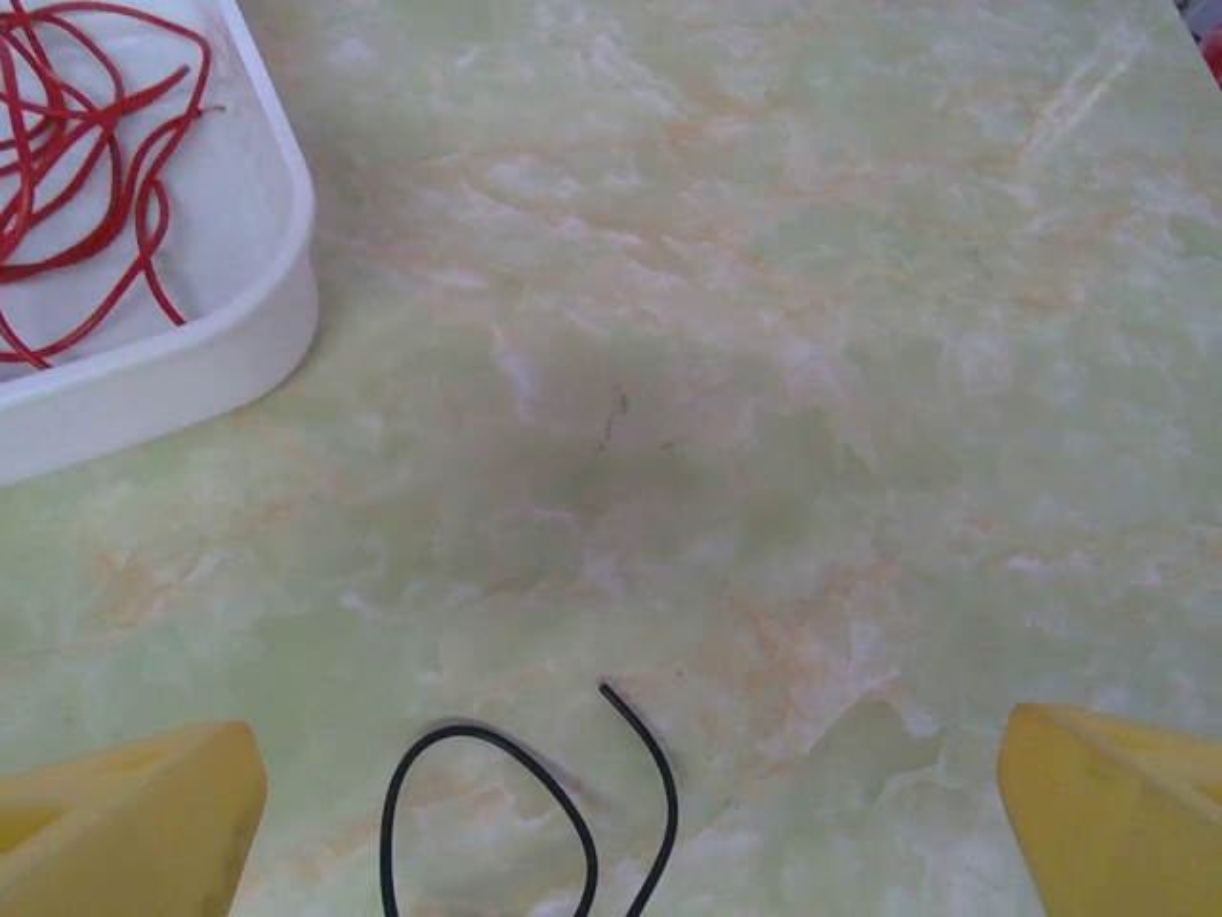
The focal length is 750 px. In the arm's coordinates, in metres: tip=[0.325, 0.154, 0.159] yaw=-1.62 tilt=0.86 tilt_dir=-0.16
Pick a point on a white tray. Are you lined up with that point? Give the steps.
White tray: at (142, 381)
Spot straight below the gripper: (570, 778)
Gap right in the image ≈ -0.121 m
Gap up in the image ≈ 0.101 m
Image right, in the arm's axes = (cos(yaw), sin(yaw)) = (cos(-1.62), sin(-1.62)) = (-0.049, -0.999)
Image up, in the arm's axes = (-sin(yaw), cos(yaw)) = (0.999, -0.049)
Move = gap right * image right + gap up * image up = -0.121 * (-0.049, -0.999) + 0.101 * (0.999, -0.049) = (0.107, 0.116) m
Target = tip + move = (0.325, 0.154) + (0.107, 0.116) = (0.432, 0.270) m
Length of the move = sqrt(0.107^2 + 0.116^2) = 0.158 m
Lined up (within 0.02 m)? 0.158 >= 0.02, so no
